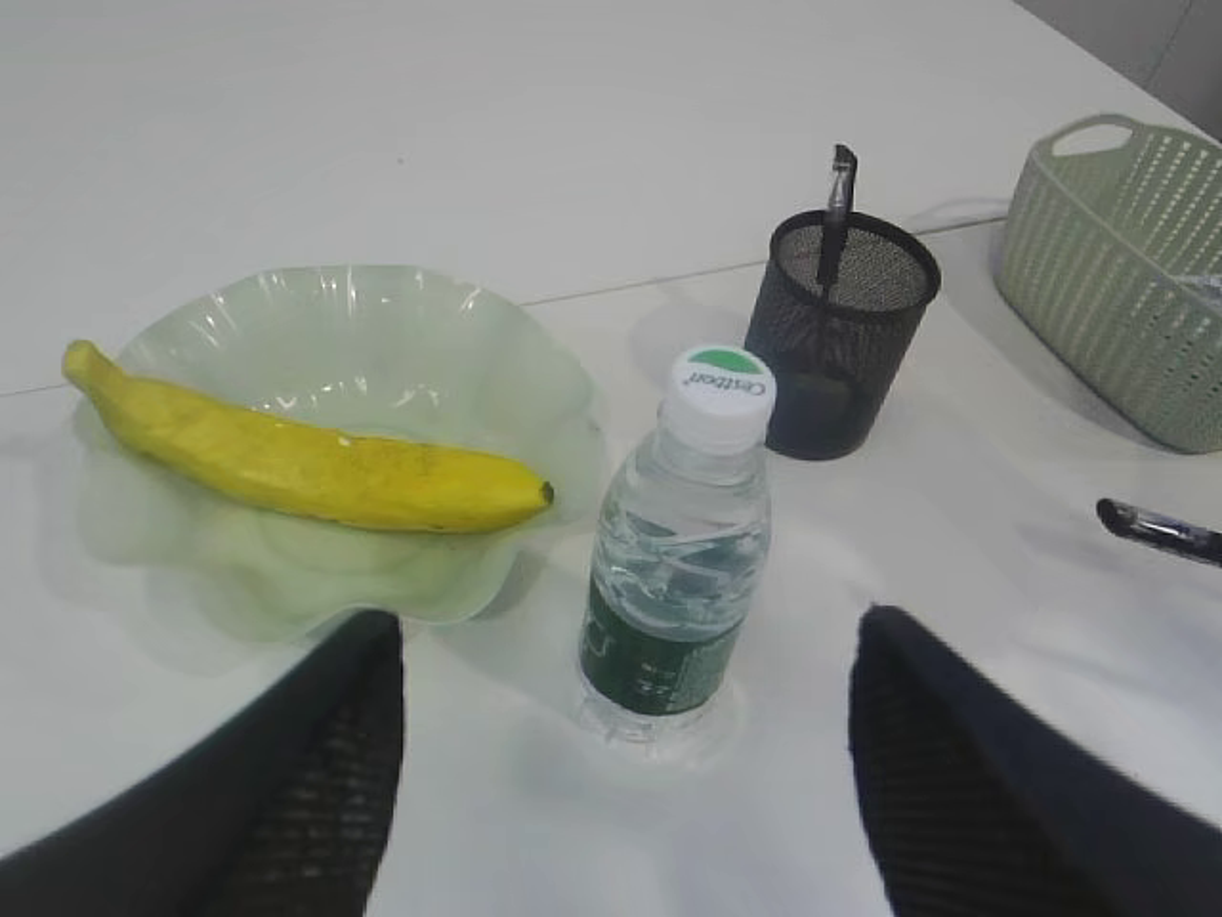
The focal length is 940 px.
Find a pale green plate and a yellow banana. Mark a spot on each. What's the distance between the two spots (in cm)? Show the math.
Pale green plate: at (365, 316), depth ≈ 48.6 cm
Yellow banana: at (308, 465), depth ≈ 41.6 cm
Offset in the image plane ≈ 7.4 cm
Depth offset = 48.6 − 41.6 = 7.0 cm
Total distance = √(offset in the image plane² + depth offset²) = √(7.4² + 7.0²) = 10.2 cm
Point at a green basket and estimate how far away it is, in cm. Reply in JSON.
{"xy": [1127, 287], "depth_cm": 52.2}
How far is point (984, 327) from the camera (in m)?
0.611
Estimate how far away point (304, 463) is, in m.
0.416
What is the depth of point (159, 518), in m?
0.390
